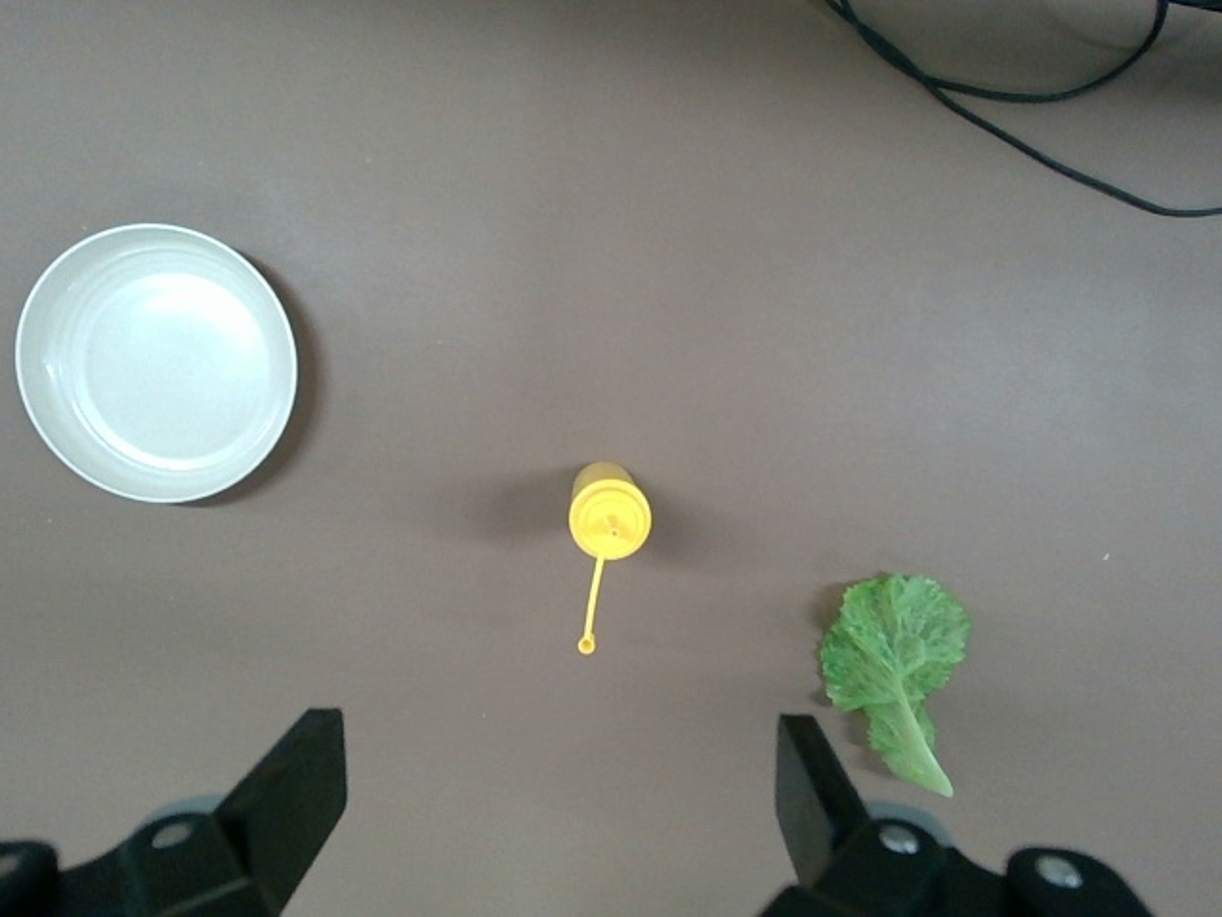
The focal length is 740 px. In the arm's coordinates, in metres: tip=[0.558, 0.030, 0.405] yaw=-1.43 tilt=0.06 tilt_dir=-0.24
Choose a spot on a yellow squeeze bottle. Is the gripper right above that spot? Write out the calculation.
Yellow squeeze bottle: at (608, 512)
Where the gripper would land: (582, 540)
Error right in the picture ≈ 0.015 m
Error up in the picture ≈ 0.016 m
Picture right, in the arm's axes = (cos(yaw), sin(yaw)) = (cos(-1.43), sin(-1.43)) = (0.140, -0.990)
Picture up, in the arm's axes = (-sin(yaw), cos(yaw)) = (0.990, 0.140)
Move = error right · picture right + error up · picture up = 0.015 · (0.140, -0.990) + 0.016 · (0.990, 0.140) = (0.018, -0.013) m
Goal = tip + move = (0.558, 0.030) + (0.018, -0.013) = (0.576, 0.017) m
Distance to move = √(0.018² + (-0.013)²) = 0.022 m
Lined up (within 0.02 m)? 0.022 ≥ 0.02, so no
